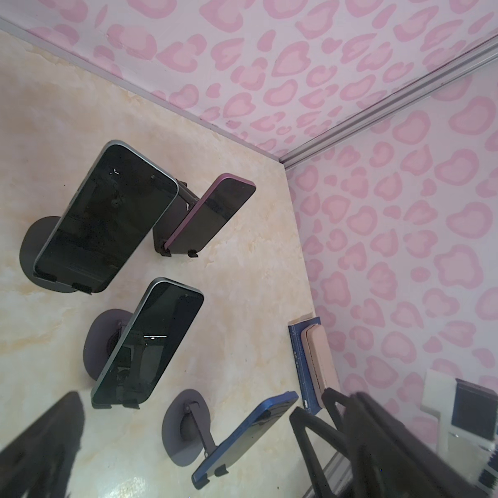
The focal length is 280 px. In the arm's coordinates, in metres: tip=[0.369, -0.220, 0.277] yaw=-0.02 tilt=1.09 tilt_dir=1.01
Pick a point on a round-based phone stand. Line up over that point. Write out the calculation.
Round-based phone stand: pixel (112, 320)
Spot straight below the gripper: (12, 388)
Gap right in the image ≈ 0.090 m
Gap up in the image ≈ 0.070 m
Image right, in the arm's axes = (cos(yaw), sin(yaw)) = (cos(-0.02), sin(-0.02)) = (1.000, -0.020)
Image up, in the arm's axes = (-sin(yaw), cos(yaw)) = (0.020, 1.000)
Move = gap right · image right + gap up · image up = 0.090 · (1.000, -0.020) + 0.070 · (0.020, 1.000) = (0.091, 0.068) m
Goal = tip + move = (0.369, -0.220) + (0.091, 0.068) = (0.460, -0.152) m
Distance to move = √(0.091² + 0.068²) = 0.114 m
Lined up already (within 0.02 m)? 0.114 ≥ 0.02, so no
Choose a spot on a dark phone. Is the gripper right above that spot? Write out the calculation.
Dark phone: pixel (230, 191)
Spot straight below the gripper: (12, 388)
Gap right in the image ≈ 0.157 m
Gap up in the image ≈ 0.213 m
Image right, in the arm's axes = (cos(yaw), sin(yaw)) = (cos(-0.02), sin(-0.02)) = (1.000, -0.020)
Image up, in the arm's axes = (-sin(yaw), cos(yaw)) = (0.020, 1.000)
Move = gap right · image right + gap up · image up = 0.157 · (1.000, -0.020) + 0.213 · (0.020, 1.000) = (0.161, 0.210) m
Goal = tip + move = (0.369, -0.220) + (0.161, 0.210) = (0.530, -0.010) m
Distance to move = √(0.161² + 0.210²) = 0.265 m
Lined up (within 0.02 m)? 0.265 ≥ 0.02, so no
